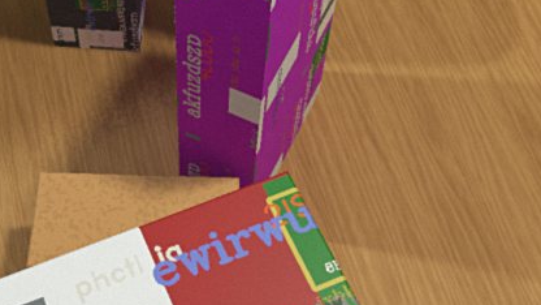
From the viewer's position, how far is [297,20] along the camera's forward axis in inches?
15.65

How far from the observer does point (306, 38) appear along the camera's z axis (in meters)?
0.43

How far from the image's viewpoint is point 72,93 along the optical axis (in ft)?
1.71

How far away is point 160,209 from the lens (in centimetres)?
43.5

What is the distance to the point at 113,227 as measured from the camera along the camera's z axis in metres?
0.43

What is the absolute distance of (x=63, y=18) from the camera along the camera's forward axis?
515mm

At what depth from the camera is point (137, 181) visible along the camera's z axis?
44.1 centimetres

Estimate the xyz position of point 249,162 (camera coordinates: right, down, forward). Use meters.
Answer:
(-0.009, 0.004, 0.438)

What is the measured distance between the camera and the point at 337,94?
53.3 cm

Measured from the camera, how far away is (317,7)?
42.9cm
